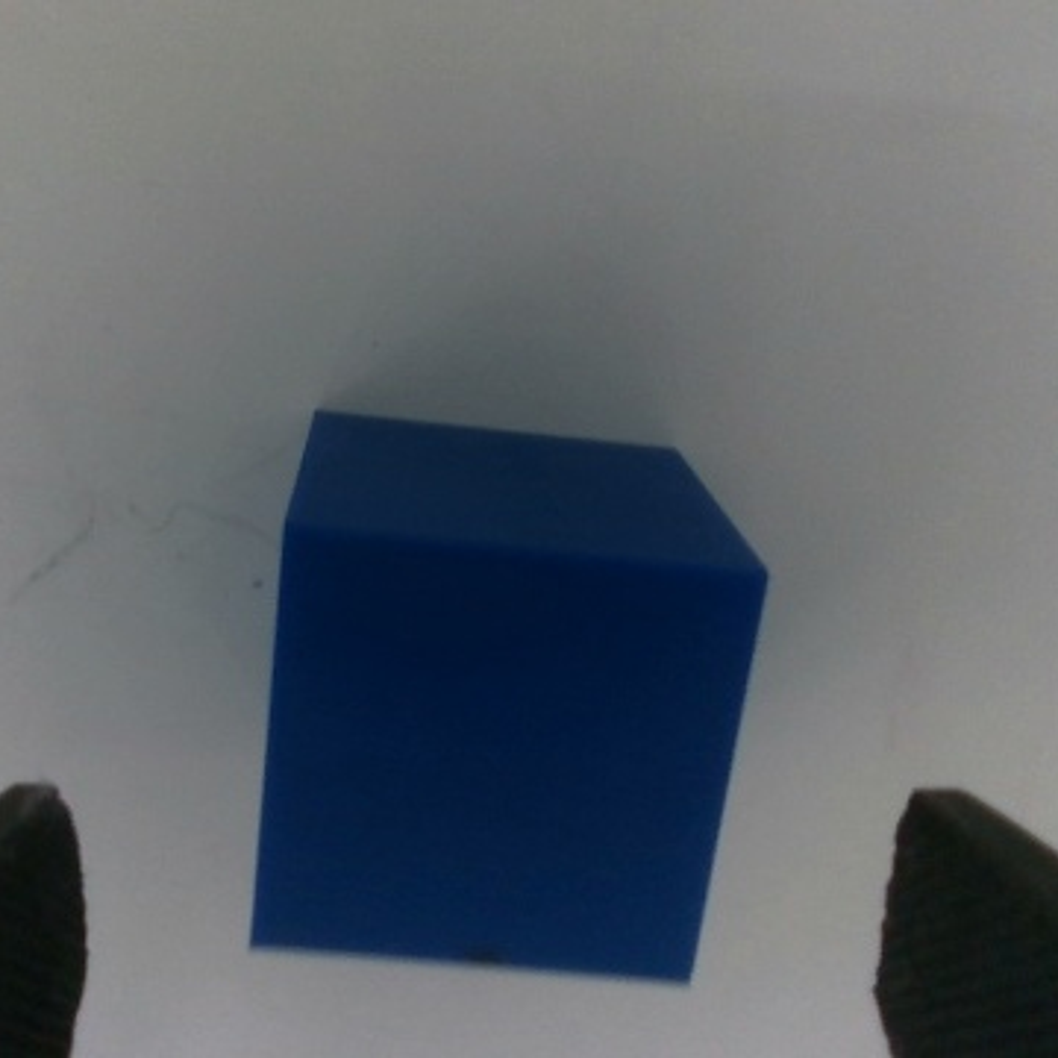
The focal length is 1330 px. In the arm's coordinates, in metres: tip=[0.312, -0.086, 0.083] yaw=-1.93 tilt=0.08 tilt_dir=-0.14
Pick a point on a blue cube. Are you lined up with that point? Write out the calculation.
Blue cube: at (504, 692)
Where the gripper would land: (485, 769)
Gap right in the image ~ 0.002 m
Gap up in the image ~ 0.009 m
Image right, in the arm's axes = (cos(yaw), sin(yaw)) = (cos(-1.93), sin(-1.93)) = (-0.352, -0.936)
Image up, in the arm's axes = (-sin(yaw), cos(yaw)) = (0.936, -0.352)
Move = gap right * image right + gap up * image up = 0.002 * (-0.352, -0.936) + 0.009 * (0.936, -0.352) = (0.008, -0.005) m
Target = tip + move = (0.312, -0.086) + (0.008, -0.005) = (0.320, -0.091) m
Distance to move = sqrt(0.008**2 + (-0.005)**2) = 0.009 m
Lined up (within 0.02 m)? 0.009 < 0.02, so yes
